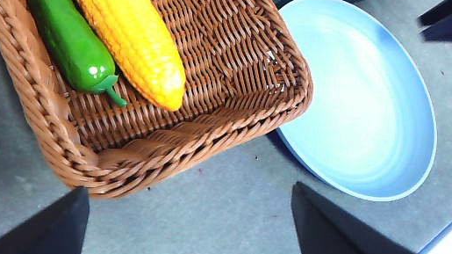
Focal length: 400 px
1. To push the green pepper near (63, 19) aside, should the gripper travel along the right or left part of the frame?
left
2. Turning the photo 90 degrees so its left edge becomes the bottom, would the green pepper near (63, 19) be below or above the gripper?
below
